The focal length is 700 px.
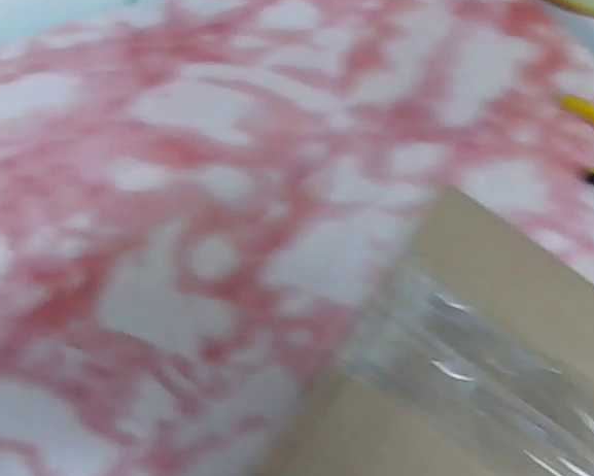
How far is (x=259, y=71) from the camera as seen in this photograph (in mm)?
497

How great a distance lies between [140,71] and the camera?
0.470m

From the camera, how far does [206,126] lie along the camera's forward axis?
45.4 cm

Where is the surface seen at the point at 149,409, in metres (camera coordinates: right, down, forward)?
(-0.073, 0.085, 0.335)

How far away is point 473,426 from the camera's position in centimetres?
19.4

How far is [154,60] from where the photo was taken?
480mm

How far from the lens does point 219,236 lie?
0.405m

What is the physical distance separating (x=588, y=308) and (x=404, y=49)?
379 millimetres

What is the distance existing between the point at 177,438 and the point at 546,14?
0.577 metres

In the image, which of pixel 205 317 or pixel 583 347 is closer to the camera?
pixel 583 347

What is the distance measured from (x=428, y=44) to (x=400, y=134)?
126 mm

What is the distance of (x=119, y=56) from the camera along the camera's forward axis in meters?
0.476

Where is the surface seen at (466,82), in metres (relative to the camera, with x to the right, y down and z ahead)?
(0.141, -0.130, 0.553)

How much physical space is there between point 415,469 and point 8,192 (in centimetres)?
30.1

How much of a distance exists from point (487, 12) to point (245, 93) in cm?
29.5

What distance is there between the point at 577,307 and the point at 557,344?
17 mm

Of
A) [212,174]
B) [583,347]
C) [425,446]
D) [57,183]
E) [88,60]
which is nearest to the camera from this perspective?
[425,446]

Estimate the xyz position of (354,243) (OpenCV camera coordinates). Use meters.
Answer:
(0.035, 0.003, 0.427)

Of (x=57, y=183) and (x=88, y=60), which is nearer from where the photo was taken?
(x=57, y=183)

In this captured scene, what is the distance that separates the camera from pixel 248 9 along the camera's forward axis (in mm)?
539

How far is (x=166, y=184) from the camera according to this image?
0.418m

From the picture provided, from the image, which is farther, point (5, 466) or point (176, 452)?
point (176, 452)

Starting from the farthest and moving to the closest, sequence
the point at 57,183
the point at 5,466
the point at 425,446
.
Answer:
the point at 57,183, the point at 5,466, the point at 425,446
